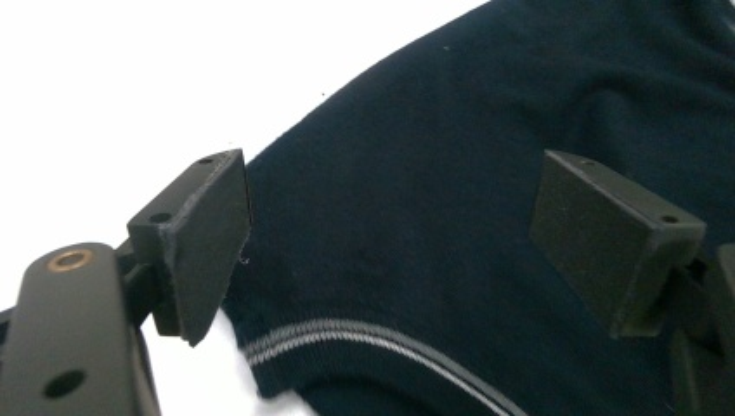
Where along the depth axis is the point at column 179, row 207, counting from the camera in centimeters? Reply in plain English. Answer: It's 7.5 cm away.
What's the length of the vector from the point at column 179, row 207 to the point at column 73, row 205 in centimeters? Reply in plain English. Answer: Best guess: 15.2 cm.
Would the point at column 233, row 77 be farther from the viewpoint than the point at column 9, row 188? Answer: Yes
